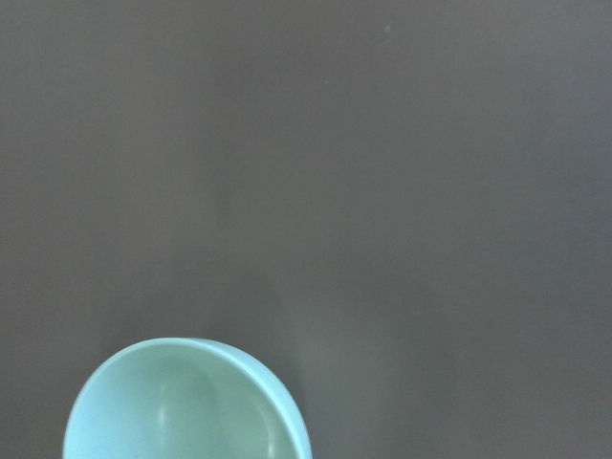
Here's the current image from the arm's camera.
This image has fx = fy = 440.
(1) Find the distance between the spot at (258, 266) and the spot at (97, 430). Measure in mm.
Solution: about 117 mm
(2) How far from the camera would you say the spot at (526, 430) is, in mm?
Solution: about 215 mm
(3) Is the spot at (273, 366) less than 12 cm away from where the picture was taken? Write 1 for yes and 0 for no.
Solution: 0
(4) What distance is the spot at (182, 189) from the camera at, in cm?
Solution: about 27.3 cm
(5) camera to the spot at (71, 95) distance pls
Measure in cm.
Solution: about 29.9 cm
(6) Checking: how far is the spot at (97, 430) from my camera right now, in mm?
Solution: about 223 mm
